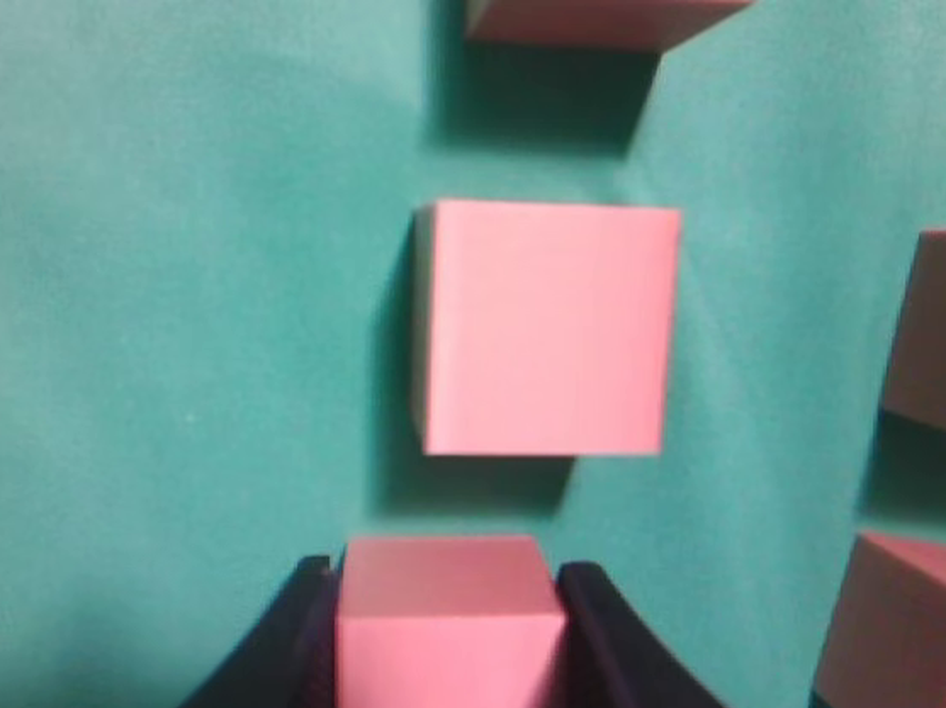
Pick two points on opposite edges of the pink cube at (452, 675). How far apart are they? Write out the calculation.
True span ≈ 2.8 cm
Edge pixels: (337, 675), (561, 675)
Span in the image = 561 − 337 = 224 px
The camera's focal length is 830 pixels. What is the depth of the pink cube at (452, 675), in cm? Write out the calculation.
Depth = focal length × true span / span in the image = 830 × 2.8 / 224 = 10.4 cm
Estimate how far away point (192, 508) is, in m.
0.127
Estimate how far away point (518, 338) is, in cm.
9.9
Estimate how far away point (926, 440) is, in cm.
14.0
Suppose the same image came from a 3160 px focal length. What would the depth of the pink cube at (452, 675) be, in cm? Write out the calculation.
Depth = focal length × true span / span in the image = 3160 × 2.8 / 224 = 39.5 cm
